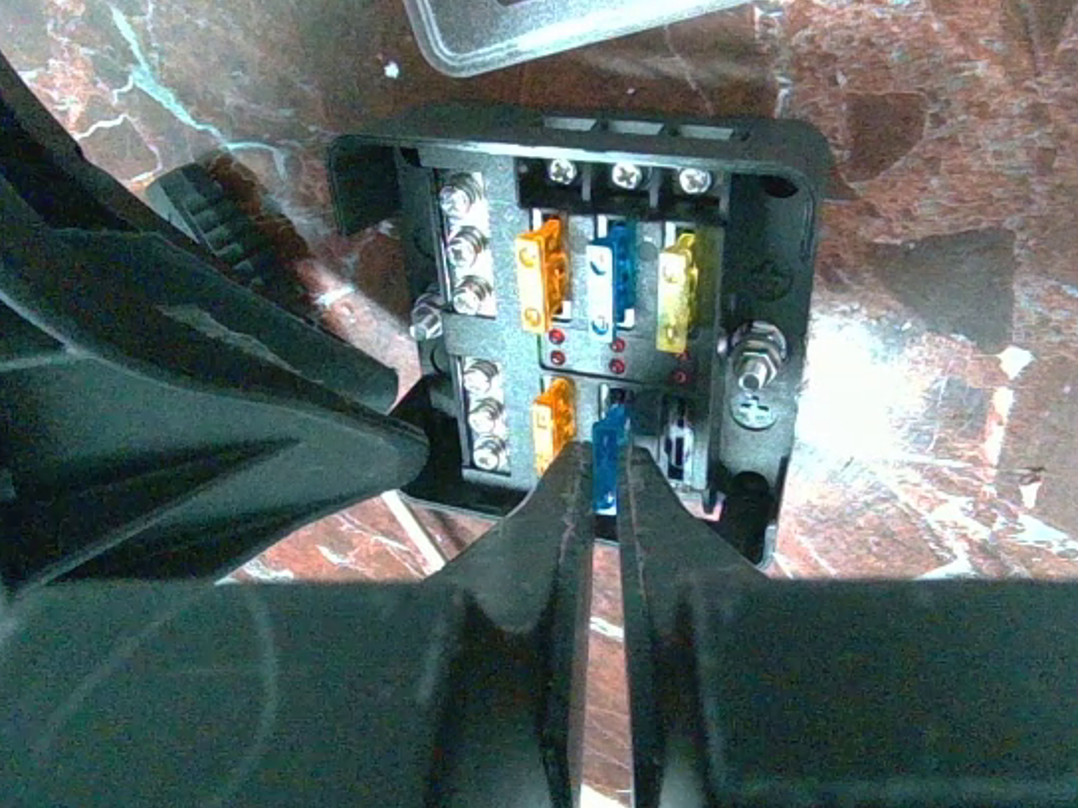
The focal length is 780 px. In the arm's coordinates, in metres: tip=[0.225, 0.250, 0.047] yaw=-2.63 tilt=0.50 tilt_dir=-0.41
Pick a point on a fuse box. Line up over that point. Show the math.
Fuse box: at (777, 258)
Spot straight below the gripper: (604, 424)
Gap right in the image ≈ 0.030 m
Gap up in the image ≈ 0.036 m
Image right, in the arm's axes = (cos(yaw), sin(yaw)) = (cos(-2.63), sin(-2.63)) = (-0.872, -0.490)
Image up, in the arm's axes = (-sin(yaw), cos(yaw)) = (0.490, -0.872)
Move = gap right × image right + gap up × image up = 0.030 × (-0.872, -0.490) + 0.036 × (0.490, -0.872) = (-0.009, -0.046) m
Target = tip + move = (0.225, 0.250) + (-0.009, -0.046) = (0.216, 0.204) m
Distance to move = √((-0.009)² + (-0.046)²) = 0.047 m
Lined up already (within 0.02 m)? 0.047 ≥ 0.02, so no
